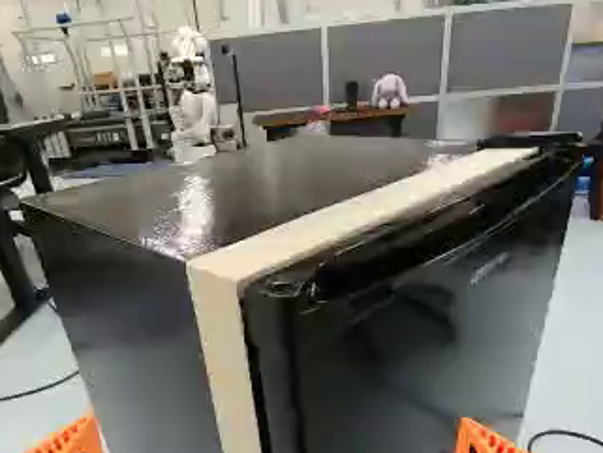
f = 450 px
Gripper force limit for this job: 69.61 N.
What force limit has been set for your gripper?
The gripper force limit is 69.61 N.
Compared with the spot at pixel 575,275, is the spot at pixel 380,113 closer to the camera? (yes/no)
No
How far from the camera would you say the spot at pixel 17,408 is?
About 4.4 feet
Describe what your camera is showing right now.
A black mini fridge with a cream-coloured strip along its door edge stands in a workshop or lab, with grey partition panels, a desk and some equipment behind it.
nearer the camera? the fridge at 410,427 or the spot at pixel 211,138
The fridge at 410,427
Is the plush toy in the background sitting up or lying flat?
The plush toy is sitting up.
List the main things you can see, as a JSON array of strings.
["black mini fridge", "orange gripper tips", "grey partition panels", "wooden desk", "plush toy", "dark cup-like object", "white robot-like machine", "metal frame", "black cables"]
